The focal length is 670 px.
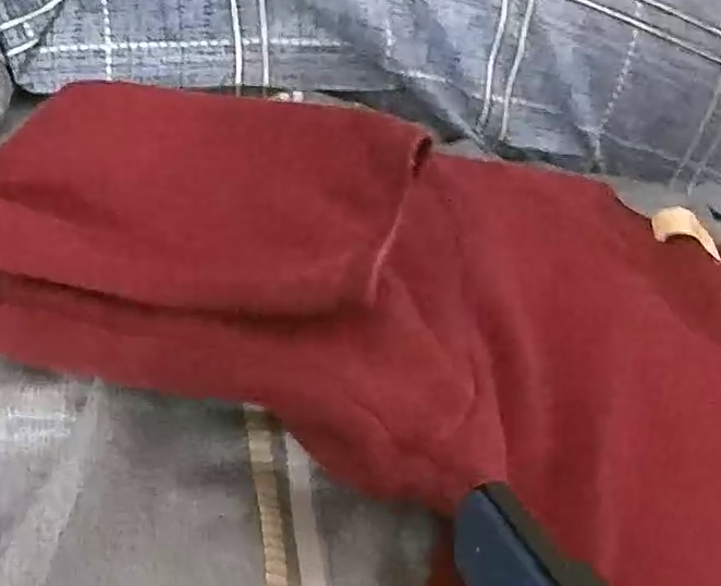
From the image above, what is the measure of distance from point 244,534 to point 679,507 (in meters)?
0.134

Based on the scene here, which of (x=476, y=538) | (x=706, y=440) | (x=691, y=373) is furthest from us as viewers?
(x=691, y=373)

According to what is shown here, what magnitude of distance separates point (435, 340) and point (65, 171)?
0.138m

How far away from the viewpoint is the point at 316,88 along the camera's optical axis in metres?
0.335

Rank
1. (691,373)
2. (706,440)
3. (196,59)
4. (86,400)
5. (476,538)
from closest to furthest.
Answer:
(476,538)
(86,400)
(706,440)
(691,373)
(196,59)

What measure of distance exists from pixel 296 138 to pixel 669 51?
262mm

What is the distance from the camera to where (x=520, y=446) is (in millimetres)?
182

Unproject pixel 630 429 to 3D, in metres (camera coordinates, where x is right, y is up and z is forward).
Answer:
(0.088, -0.042, 0.198)

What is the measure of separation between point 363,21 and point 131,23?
0.394ft

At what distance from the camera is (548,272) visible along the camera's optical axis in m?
0.246

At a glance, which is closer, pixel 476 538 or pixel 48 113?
pixel 476 538

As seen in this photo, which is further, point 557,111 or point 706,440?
point 557,111

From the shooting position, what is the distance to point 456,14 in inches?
12.65

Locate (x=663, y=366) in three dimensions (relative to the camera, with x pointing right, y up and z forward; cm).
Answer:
(11.4, -2.6, 22.9)

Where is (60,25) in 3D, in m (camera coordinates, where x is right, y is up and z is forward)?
(-0.150, 0.143, 0.304)

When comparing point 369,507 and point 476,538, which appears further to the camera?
point 369,507

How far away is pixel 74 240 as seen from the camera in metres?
0.180

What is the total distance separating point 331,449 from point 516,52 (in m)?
0.262

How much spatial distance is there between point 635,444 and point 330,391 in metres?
0.108

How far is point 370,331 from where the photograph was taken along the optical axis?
163mm

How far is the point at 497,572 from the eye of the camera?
0.097 metres

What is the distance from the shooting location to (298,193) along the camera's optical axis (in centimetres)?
18.6

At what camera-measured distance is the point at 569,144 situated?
0.373m
